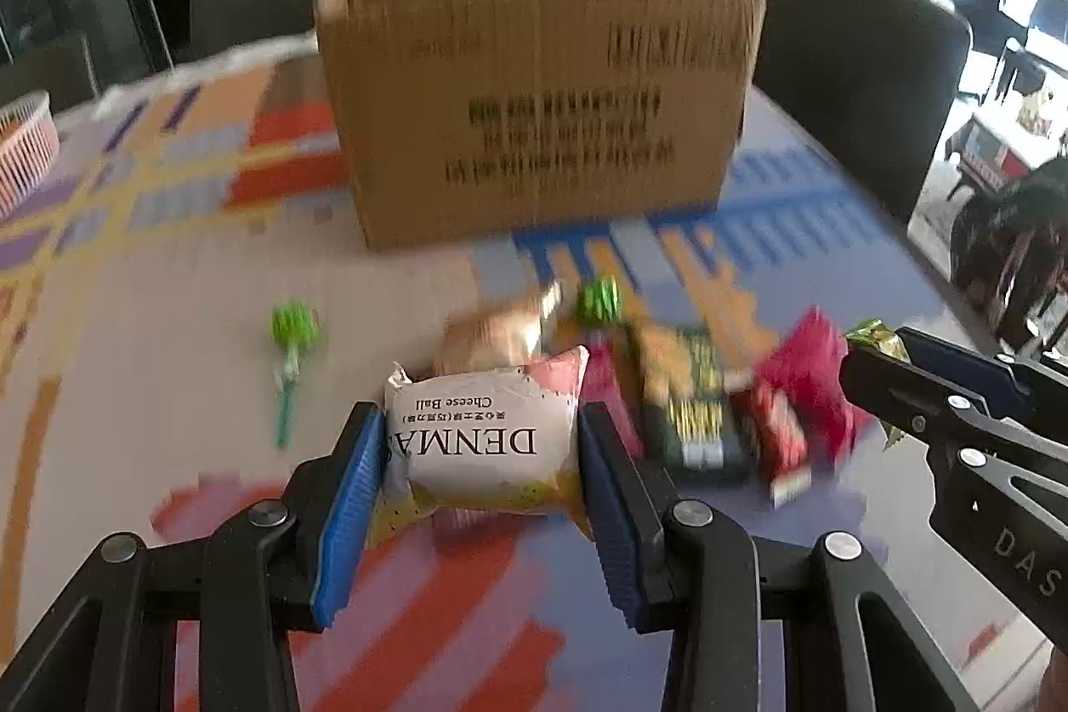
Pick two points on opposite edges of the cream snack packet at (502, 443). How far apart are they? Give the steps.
Actual size ≈ 4.0 cm
Endpoints: (388, 452), (576, 438)
Size in the image = √((576 - 388)² + (452 - 438)²) = 189 px
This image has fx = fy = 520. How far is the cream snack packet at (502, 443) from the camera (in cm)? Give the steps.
Distance = focal length · actual size / size in the image = 520 · 4.0 / 189 = 11.0 cm
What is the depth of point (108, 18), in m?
1.244
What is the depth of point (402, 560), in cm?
19.3
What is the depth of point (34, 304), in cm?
31.4
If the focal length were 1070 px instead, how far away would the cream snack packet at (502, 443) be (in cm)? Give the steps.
Distance = focal length · actual size / size in the image = 1070 · 4.0 / 189 = 22.6 cm
